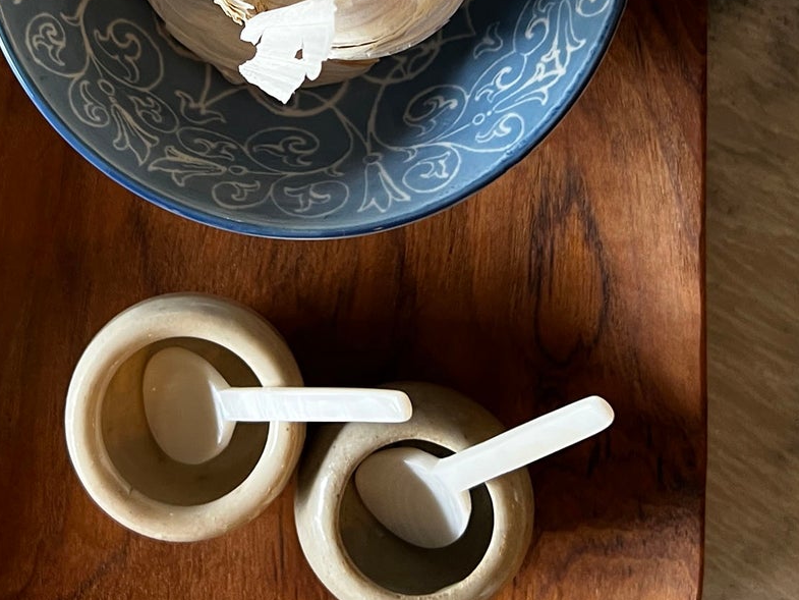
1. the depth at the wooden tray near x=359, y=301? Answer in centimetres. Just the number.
36.2
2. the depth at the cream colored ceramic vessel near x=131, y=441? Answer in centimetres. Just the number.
35.4
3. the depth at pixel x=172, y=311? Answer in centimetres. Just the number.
34.3
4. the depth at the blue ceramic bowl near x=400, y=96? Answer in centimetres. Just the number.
34.8
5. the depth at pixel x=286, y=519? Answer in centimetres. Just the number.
36.4
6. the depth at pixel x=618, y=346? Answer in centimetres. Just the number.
35.7
